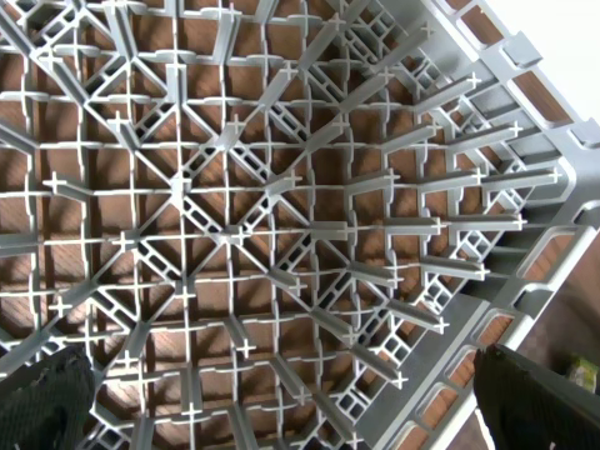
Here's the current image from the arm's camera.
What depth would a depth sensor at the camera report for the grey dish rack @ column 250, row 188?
35.6 cm from the camera.
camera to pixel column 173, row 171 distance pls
Its depth is about 34.2 cm.
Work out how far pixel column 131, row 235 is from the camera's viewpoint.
Maybe 32.4 cm.
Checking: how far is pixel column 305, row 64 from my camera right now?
35.7 cm or so.
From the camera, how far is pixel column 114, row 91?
That's 32.9 cm.
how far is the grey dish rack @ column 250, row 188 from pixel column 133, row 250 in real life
Estimated: 11.2 cm.
